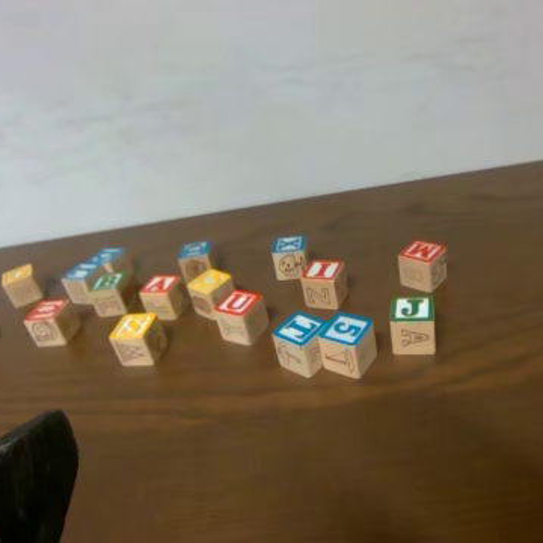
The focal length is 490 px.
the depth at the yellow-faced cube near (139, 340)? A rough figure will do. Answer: 15 inches.
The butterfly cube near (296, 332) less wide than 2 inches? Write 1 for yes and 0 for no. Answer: 1
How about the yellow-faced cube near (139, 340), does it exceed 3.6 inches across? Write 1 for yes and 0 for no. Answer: 0
